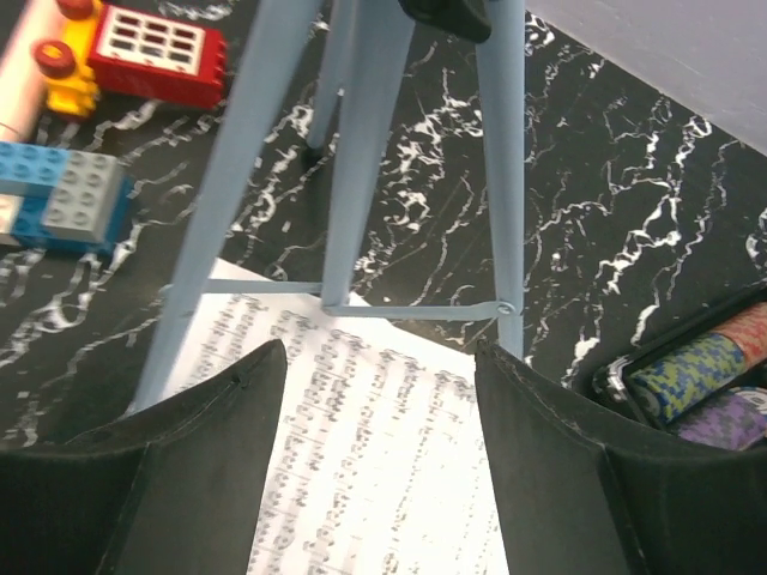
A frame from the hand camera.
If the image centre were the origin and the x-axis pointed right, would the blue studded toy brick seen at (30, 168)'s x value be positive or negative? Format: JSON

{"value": "negative"}

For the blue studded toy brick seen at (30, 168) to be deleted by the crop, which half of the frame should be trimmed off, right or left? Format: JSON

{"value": "left"}

